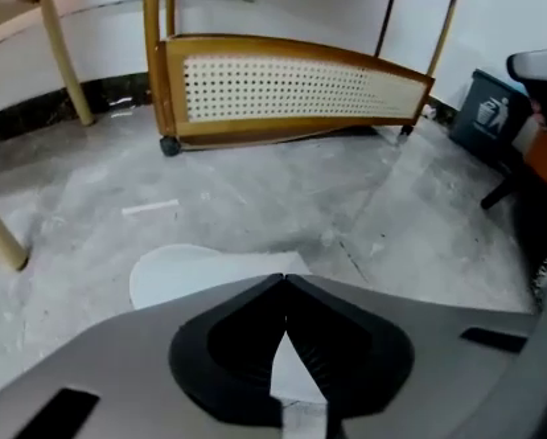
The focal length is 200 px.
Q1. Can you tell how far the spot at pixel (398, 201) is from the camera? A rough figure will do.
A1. Approximately 32 cm.

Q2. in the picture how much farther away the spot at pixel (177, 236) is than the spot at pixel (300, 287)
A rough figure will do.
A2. Approximately 14 cm.

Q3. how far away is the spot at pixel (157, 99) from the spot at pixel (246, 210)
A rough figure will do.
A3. Approximately 23 cm.

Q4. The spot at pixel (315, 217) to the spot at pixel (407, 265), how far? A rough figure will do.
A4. Approximately 15 cm.

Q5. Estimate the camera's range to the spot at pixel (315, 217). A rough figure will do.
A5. Approximately 28 cm.

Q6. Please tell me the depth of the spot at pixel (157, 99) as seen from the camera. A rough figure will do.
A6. Approximately 25 cm.

